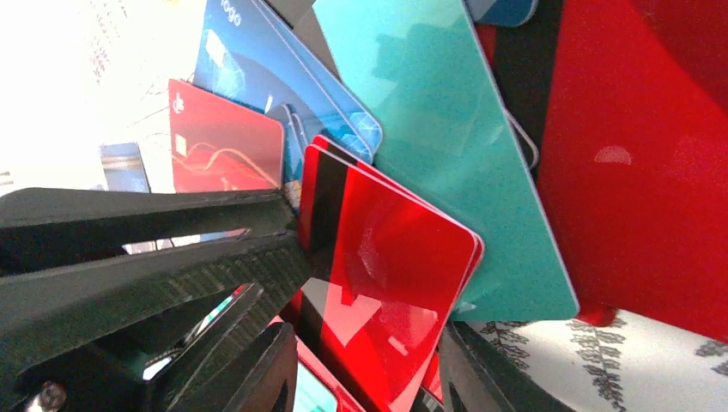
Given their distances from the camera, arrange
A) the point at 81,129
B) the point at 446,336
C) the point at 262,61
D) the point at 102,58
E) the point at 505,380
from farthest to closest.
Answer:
1. the point at 81,129
2. the point at 102,58
3. the point at 262,61
4. the point at 446,336
5. the point at 505,380

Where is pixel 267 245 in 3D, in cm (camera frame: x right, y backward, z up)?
(-2.5, -9.2, -0.9)

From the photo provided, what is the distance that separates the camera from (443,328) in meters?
0.09

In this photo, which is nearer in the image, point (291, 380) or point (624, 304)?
point (624, 304)

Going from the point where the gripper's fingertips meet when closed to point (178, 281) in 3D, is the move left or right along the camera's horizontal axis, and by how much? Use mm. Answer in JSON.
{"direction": "left", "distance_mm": 45}

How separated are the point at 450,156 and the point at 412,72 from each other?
0.02m

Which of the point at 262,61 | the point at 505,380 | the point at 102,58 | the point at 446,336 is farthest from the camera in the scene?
the point at 102,58

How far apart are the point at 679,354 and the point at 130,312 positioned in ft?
0.35

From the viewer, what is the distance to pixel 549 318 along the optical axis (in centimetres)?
7.3

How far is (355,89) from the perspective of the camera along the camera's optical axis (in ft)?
0.29

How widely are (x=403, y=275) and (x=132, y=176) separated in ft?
0.71

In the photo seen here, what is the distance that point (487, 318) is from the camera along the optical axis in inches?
3.27

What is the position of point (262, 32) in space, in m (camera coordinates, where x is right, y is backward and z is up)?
(-0.030, -0.108, 0.052)

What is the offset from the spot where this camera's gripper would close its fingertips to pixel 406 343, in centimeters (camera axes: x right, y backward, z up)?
(0.9, -0.1, -0.1)

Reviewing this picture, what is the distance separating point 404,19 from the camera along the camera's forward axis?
75 millimetres

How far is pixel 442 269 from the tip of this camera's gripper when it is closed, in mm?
28

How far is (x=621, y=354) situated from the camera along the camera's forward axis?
69 mm

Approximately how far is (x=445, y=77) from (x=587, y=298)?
0.05 meters

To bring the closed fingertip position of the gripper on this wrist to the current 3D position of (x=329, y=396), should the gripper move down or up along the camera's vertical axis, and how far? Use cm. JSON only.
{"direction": "down", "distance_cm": 3.2}

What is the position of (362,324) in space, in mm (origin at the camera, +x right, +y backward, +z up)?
(-1, -106, -33)

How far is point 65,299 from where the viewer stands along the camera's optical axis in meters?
0.07

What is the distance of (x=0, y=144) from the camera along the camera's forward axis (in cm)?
69.3

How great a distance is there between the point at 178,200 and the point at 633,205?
4.23 inches

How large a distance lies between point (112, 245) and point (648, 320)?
131 mm

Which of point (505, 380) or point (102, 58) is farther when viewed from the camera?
point (102, 58)

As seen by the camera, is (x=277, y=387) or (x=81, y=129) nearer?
(x=277, y=387)

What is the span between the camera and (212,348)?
0.319 feet
